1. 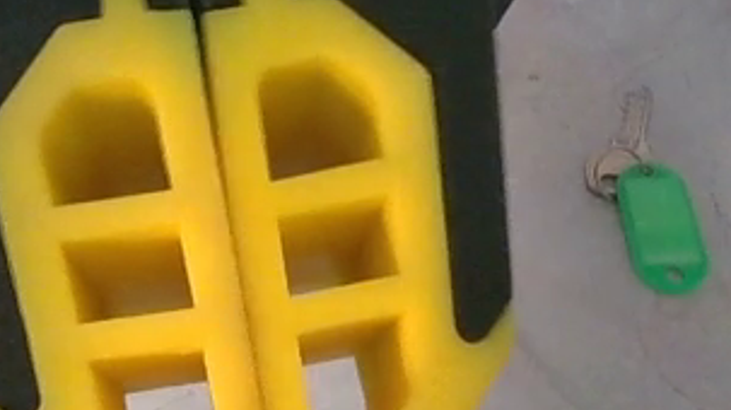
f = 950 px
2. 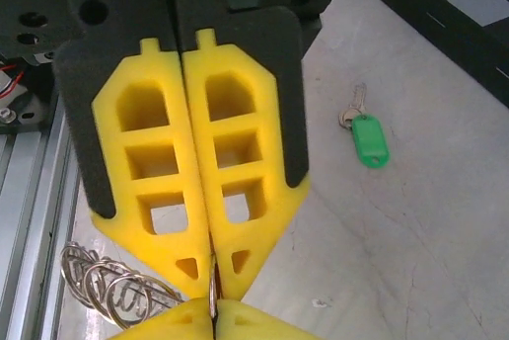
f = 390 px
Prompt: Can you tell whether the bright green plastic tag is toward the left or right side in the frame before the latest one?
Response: Right

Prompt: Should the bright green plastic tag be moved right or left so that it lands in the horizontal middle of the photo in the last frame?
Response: Left

